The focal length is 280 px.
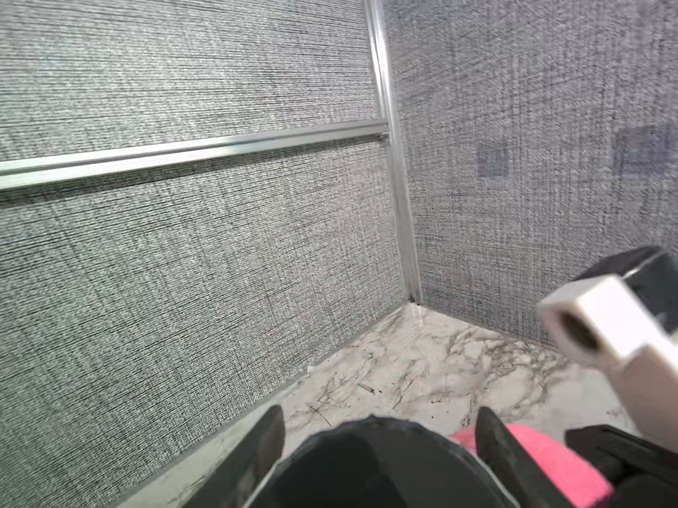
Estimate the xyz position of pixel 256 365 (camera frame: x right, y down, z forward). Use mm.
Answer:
(-174, 229, 640)

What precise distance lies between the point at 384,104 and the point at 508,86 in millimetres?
300

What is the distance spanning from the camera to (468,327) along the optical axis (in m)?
0.625

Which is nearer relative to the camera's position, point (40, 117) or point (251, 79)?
point (40, 117)

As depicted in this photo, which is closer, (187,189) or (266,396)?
(187,189)

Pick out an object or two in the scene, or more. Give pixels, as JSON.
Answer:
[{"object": "thermos", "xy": [368, 470]}]

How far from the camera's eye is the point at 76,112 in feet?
1.472

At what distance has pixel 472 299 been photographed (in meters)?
0.702

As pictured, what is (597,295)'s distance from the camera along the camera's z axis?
97 millimetres

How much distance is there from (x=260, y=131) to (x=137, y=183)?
0.740 feet

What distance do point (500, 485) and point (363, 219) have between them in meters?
0.702

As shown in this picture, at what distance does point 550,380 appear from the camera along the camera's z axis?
438mm

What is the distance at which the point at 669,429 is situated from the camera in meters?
0.097

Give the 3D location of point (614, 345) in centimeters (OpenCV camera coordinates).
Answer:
(10.4, 3.2, 9.4)

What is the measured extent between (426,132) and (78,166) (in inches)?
24.69

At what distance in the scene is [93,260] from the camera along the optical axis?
481 millimetres

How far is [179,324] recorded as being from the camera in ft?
1.819
